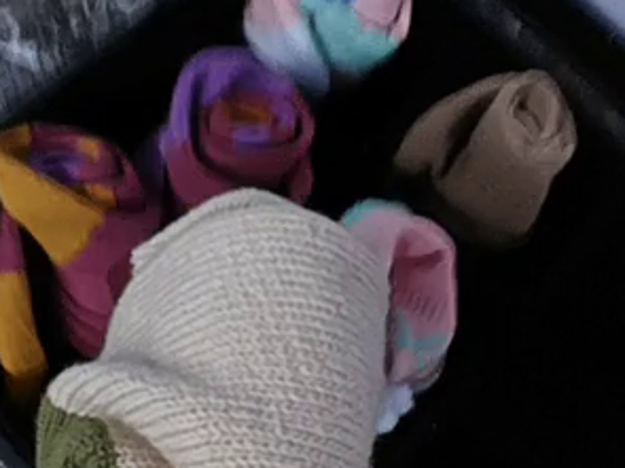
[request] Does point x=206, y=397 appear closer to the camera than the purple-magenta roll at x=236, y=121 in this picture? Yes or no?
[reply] yes
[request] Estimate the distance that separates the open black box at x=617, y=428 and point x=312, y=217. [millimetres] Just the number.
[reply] 217
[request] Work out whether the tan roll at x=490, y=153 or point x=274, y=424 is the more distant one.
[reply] tan roll at x=490, y=153
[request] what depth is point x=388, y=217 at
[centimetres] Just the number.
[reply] 22.5
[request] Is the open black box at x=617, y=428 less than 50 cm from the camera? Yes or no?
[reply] yes
